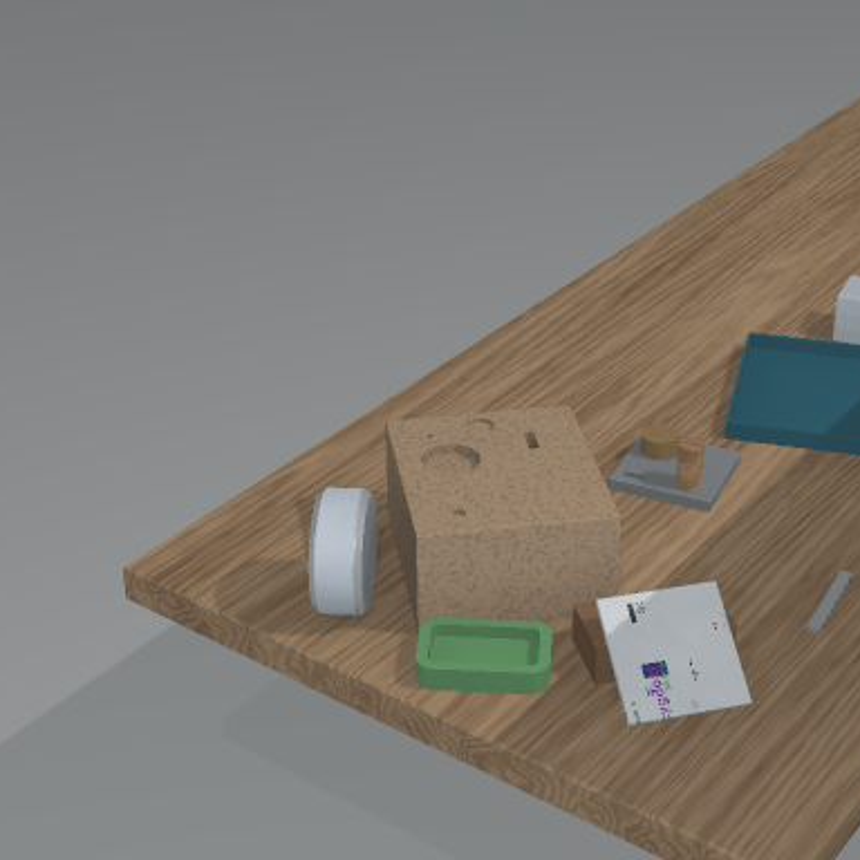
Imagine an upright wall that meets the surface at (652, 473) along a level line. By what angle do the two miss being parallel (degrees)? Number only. 89
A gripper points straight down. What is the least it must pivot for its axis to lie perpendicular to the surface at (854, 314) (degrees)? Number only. 90
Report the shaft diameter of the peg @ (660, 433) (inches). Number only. 1
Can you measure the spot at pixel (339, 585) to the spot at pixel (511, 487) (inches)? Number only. 5
